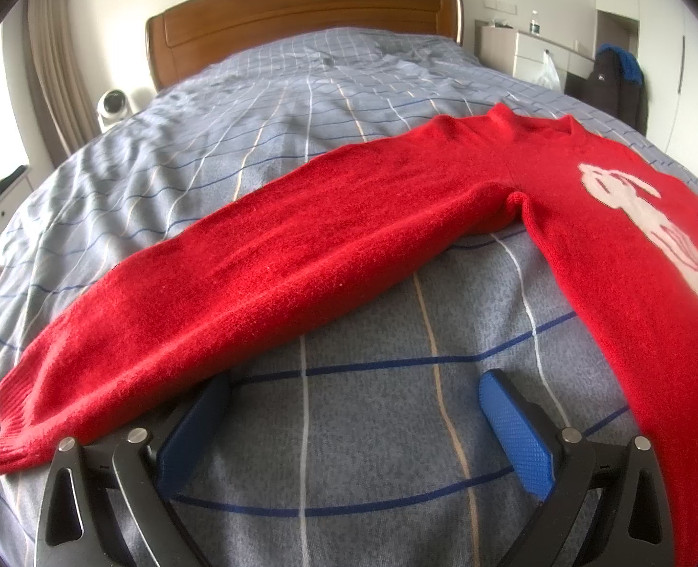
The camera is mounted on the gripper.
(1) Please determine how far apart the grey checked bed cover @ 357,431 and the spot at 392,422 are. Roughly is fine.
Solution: Approximately 10 millimeters.
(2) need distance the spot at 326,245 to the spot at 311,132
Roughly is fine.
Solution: Approximately 174 millimeters.
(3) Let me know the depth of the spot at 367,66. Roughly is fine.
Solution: Approximately 730 millimeters.
